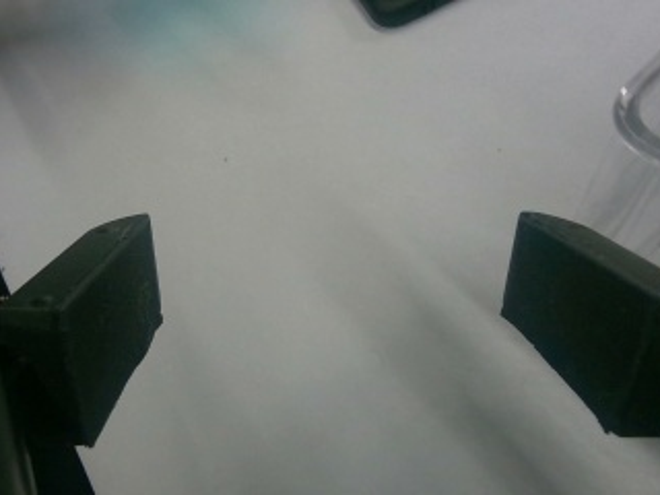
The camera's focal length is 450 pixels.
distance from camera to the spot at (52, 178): 221 mm
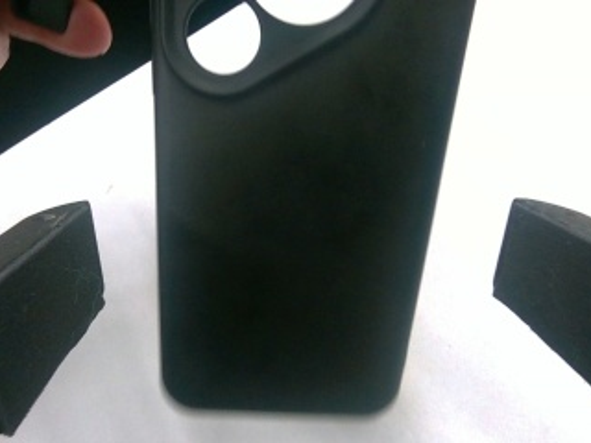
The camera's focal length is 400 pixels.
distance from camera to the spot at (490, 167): 241 mm
